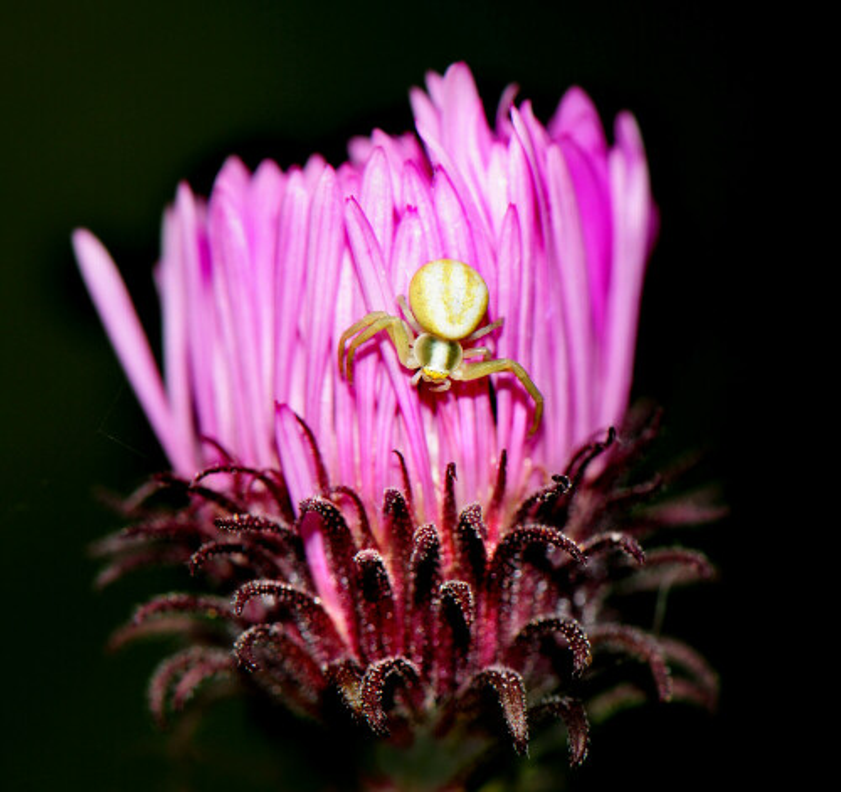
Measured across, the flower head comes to 14 mm.
